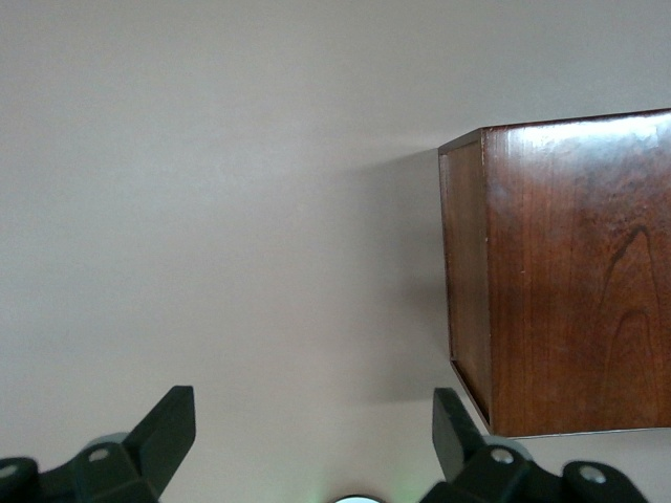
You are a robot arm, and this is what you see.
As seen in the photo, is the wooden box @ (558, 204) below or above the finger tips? above
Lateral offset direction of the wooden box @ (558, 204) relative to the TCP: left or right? right
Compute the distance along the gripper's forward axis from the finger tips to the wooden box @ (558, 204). 257 mm
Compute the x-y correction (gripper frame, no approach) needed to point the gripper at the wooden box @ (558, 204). 234 mm to the right, 92 mm up
